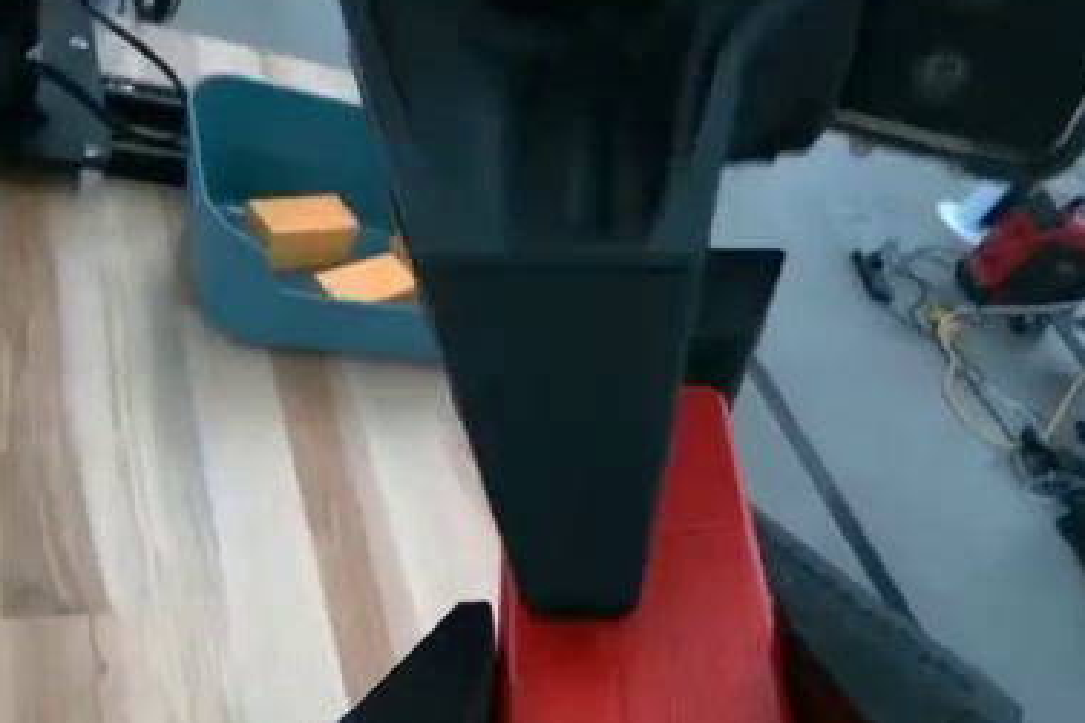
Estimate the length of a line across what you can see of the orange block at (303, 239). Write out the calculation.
Actual size ≈ 4.1 cm
Opposite edges: (300, 198), (305, 267)
Apparent size = sqrt((305 - 300)^2 + (267 - 198)^2) = 69 px
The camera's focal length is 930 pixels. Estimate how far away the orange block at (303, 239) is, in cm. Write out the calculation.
Distance = focal length * actual size / apparent size = 930 * 4.1 / 69 = 55.3 cm
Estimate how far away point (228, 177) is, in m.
0.556
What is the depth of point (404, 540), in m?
0.476
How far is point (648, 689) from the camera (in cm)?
9.2
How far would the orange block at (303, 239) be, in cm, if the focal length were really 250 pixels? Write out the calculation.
Distance = focal length * actual size / apparent size = 250 * 4.1 / 69 = 14.9 cm
